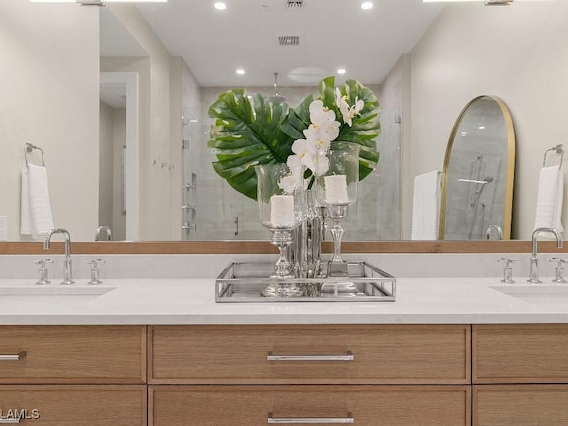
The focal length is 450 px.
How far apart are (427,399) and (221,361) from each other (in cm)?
52

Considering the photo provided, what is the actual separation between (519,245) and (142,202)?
1.46m

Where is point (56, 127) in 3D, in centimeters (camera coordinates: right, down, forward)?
(-89, -34, 179)

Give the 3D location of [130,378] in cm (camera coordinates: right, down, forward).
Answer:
(-38, 41, 114)

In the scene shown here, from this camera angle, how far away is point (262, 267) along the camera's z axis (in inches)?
66.5

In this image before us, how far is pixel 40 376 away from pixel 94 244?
2.25ft

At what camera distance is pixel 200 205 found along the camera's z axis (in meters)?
1.74

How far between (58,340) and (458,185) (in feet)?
4.77

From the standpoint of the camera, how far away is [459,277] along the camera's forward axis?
1707 mm

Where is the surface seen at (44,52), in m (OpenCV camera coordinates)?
(-0.94, -0.63, 1.80)

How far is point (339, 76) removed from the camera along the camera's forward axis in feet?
5.73

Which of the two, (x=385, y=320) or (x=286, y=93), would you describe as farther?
(x=286, y=93)

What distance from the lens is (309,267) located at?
1.50 meters

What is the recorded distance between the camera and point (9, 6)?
5.83 ft

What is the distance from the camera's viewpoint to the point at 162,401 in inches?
44.6

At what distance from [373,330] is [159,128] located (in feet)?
3.71

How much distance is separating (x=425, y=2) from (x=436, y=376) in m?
1.40

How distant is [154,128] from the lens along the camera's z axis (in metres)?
1.76

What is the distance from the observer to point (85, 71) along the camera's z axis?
1783 millimetres

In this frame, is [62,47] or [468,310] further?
[62,47]

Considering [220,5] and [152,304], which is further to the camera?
[220,5]
